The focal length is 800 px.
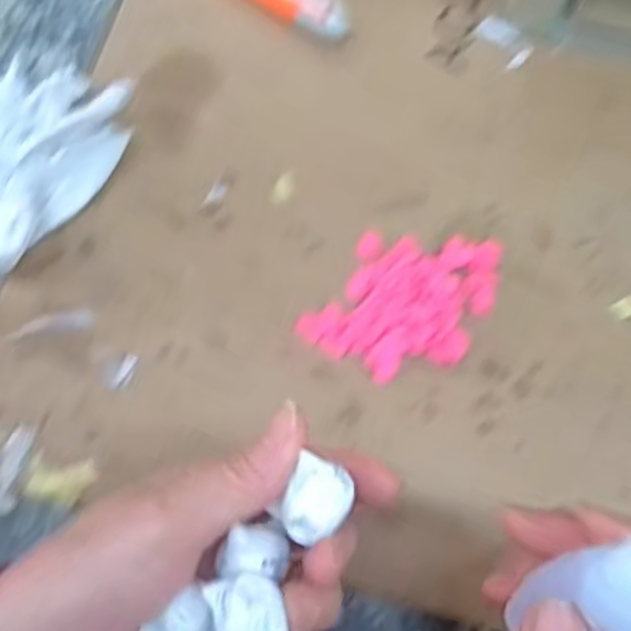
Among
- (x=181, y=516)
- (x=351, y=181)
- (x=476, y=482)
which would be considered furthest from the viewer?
(x=351, y=181)

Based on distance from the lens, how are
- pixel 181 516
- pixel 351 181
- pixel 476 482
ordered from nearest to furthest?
pixel 181 516, pixel 476 482, pixel 351 181

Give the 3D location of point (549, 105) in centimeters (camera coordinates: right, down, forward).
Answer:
(11.2, -10.1, 38.1)

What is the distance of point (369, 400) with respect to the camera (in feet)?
1.105

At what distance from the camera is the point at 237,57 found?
0.375 meters

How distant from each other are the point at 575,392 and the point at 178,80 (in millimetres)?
226

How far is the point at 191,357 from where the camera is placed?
338 mm

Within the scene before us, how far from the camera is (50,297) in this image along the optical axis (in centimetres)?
33.8

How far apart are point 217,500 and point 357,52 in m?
0.238

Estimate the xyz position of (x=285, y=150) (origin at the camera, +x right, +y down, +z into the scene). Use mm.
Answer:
(-14, -77, 368)

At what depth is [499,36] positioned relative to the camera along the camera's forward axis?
1.278 ft

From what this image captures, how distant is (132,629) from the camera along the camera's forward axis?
0.793 feet

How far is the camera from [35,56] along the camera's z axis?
0.387 metres

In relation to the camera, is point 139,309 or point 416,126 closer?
point 139,309

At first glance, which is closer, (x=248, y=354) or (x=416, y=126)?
(x=248, y=354)

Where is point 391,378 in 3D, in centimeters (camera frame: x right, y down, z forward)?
(3.2, 2.6, 33.8)

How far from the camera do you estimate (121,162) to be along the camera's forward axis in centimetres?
35.3

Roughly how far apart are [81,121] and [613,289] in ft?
0.806

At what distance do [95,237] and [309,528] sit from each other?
0.563 feet

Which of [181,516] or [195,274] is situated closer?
[181,516]

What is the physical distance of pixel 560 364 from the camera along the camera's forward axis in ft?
1.128

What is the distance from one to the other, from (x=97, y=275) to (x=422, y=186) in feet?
0.497

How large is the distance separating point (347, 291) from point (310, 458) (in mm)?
112
